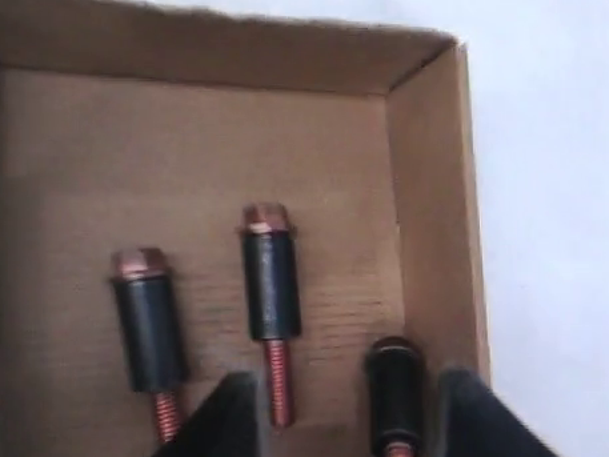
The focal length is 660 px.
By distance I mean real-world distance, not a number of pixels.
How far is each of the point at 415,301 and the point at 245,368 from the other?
73 millimetres

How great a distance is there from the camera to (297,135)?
0.28 m

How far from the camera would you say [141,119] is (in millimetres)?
262

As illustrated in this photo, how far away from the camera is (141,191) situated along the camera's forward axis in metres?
0.26

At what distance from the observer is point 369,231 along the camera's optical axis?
280 millimetres

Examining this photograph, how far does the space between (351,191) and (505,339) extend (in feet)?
0.32

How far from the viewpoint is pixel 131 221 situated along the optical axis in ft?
0.84

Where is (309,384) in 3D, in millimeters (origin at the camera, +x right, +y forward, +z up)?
(2, 264, -63)

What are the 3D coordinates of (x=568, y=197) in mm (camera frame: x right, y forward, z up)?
(127, 310, 15)

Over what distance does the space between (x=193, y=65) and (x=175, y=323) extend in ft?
0.32

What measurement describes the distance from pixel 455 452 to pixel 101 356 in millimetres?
176

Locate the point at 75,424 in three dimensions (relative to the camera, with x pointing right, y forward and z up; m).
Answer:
(-0.081, 0.240, -0.069)

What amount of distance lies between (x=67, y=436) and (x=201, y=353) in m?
0.05

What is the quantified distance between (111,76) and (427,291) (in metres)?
0.15

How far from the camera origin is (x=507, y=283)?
0.970ft

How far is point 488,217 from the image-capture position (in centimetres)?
29.8

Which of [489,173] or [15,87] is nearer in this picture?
[15,87]

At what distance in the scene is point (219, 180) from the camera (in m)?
0.27

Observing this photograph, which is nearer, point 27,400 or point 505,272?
point 27,400

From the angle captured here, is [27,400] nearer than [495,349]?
Yes

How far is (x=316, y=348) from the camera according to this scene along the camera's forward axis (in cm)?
26.6
